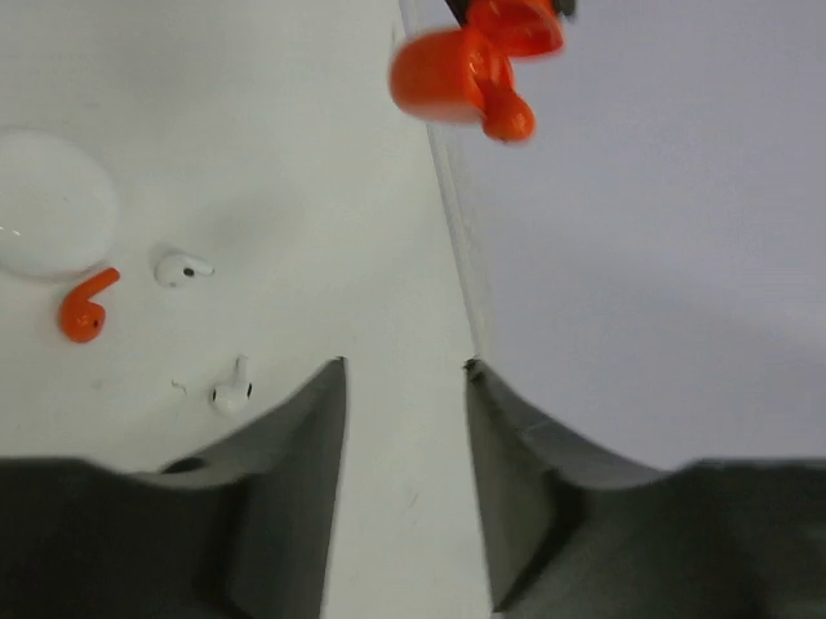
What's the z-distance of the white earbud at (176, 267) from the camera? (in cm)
21.6

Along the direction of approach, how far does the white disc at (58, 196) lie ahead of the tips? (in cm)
5.3

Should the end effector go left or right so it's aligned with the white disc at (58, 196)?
left

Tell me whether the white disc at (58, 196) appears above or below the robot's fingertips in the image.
above

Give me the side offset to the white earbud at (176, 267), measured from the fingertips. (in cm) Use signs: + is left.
10.0

